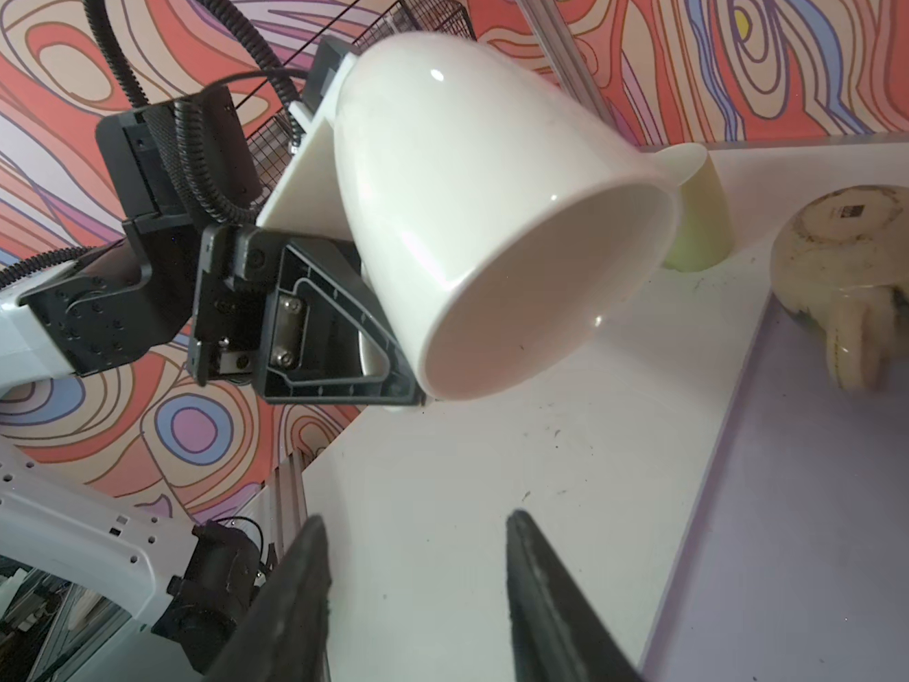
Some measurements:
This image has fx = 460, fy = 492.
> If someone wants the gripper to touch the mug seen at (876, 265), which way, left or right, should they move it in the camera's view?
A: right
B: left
A
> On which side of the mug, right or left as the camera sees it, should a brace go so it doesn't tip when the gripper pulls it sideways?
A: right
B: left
B
